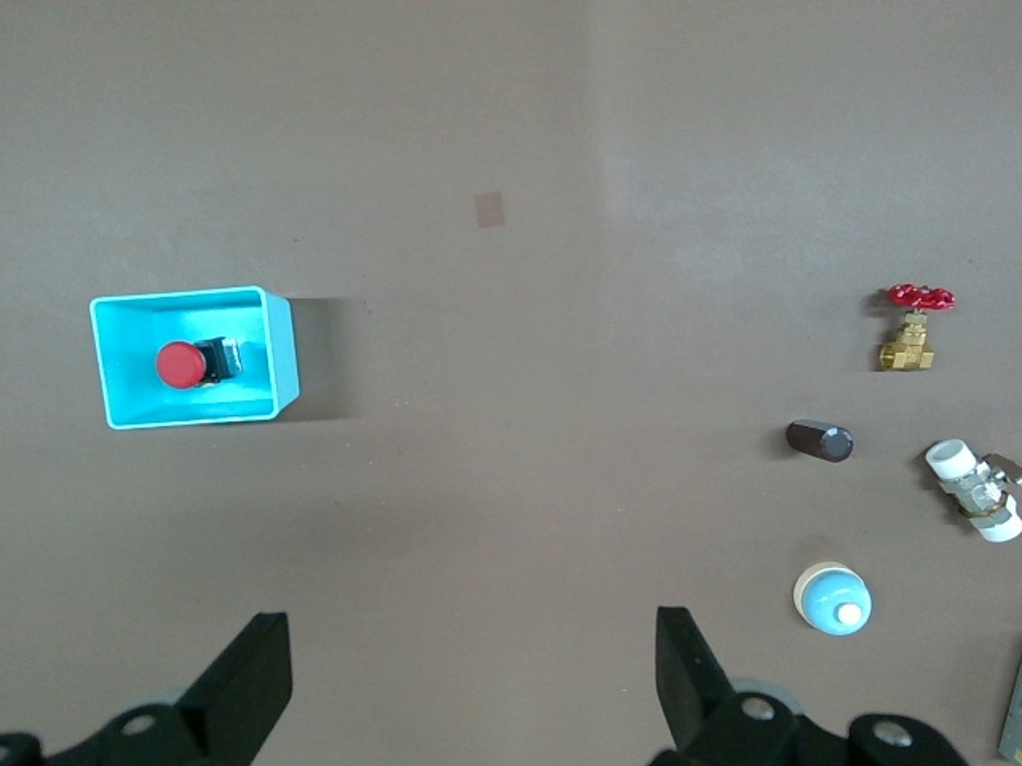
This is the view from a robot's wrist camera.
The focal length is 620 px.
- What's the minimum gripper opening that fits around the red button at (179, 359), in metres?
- Roughly 0.038 m
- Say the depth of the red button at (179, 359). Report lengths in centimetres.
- Roughly 48.8 cm
